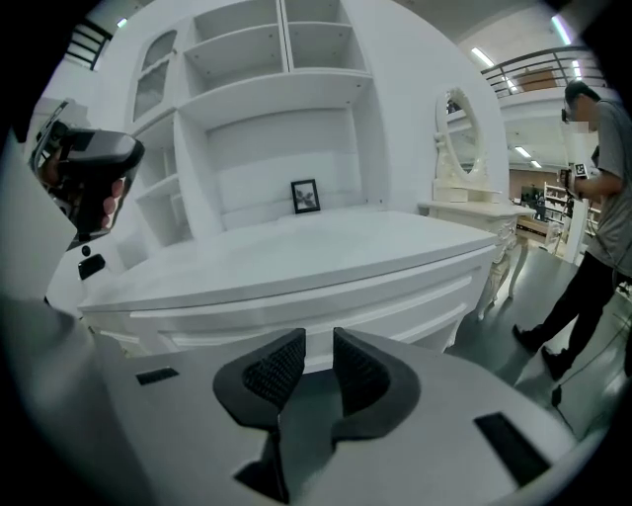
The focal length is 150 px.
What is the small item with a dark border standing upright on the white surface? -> It is a picture frame.
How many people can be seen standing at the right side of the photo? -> One person is standing there.
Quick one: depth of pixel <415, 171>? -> 74.1 cm
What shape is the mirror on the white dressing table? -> Oval.
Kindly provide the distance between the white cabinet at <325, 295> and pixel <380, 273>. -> 6.2 cm
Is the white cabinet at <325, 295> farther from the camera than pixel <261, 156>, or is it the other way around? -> Pixel <261, 156>
